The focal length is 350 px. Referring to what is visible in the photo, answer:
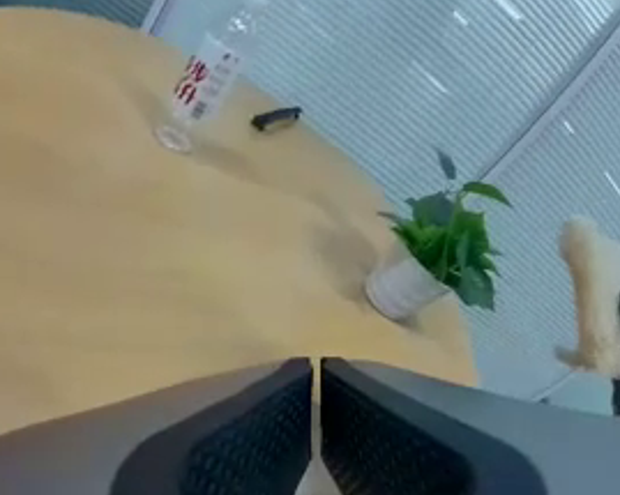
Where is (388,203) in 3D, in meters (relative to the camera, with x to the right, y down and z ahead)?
(0.196, -0.107, 0.852)

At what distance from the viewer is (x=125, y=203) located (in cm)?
33.4

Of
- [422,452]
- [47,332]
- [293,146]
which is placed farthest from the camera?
[293,146]

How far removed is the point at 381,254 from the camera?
0.621 metres

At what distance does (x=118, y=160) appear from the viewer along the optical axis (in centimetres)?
36.7

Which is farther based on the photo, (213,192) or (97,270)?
(213,192)

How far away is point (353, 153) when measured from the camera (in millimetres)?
992

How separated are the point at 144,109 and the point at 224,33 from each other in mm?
193

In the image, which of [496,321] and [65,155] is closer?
[65,155]

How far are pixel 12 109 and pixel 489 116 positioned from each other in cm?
106.8

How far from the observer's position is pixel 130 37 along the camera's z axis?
610mm

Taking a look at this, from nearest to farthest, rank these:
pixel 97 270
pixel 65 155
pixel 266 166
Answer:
1. pixel 97 270
2. pixel 65 155
3. pixel 266 166

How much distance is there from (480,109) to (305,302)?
2.701 feet

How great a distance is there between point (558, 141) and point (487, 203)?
0.293 meters

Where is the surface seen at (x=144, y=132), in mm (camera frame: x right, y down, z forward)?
(-229, -153, 431)

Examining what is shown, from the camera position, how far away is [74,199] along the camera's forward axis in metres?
0.295

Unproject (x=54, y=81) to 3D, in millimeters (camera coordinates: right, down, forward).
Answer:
(-347, -210, 369)

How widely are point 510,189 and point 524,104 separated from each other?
26.5 cm

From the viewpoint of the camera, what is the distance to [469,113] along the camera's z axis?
0.896 metres

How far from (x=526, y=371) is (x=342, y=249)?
1.244 meters

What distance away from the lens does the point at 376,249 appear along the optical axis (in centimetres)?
62.2

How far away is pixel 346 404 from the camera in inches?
3.92

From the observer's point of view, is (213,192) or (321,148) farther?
(321,148)
